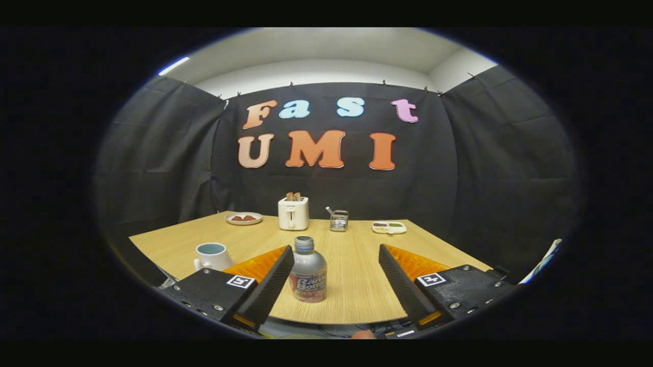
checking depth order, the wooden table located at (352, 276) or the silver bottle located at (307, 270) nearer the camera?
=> The silver bottle.
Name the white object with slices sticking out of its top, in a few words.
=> a toaster
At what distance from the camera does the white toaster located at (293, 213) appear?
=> Approximately 30.9 inches.
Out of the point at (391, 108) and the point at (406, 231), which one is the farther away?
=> The point at (391, 108).
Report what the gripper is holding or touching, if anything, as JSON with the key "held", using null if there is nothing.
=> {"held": null}
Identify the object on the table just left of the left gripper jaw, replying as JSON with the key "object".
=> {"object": "mug"}
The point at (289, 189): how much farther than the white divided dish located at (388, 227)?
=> Approximately 11.4 inches.
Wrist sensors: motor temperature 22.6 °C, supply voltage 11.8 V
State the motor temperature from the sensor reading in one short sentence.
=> The motor temperature is 22.6 °C.
